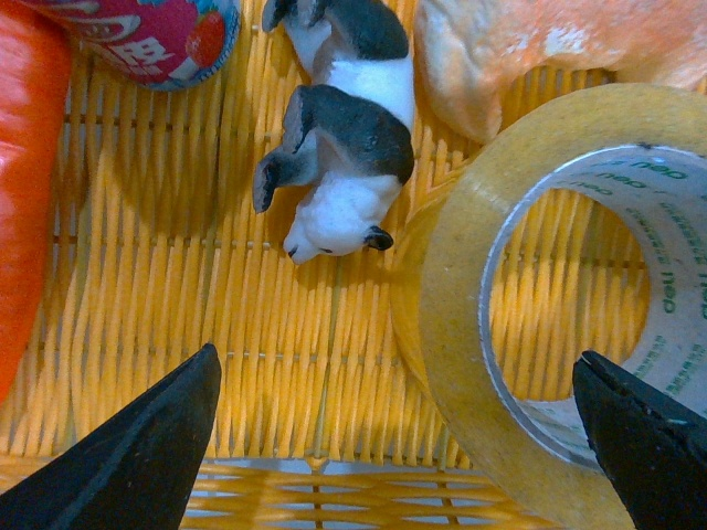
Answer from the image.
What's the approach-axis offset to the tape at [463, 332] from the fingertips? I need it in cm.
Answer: 0.5cm from the fingertips.
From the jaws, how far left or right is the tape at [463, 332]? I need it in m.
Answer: Roughly 0.017m right.
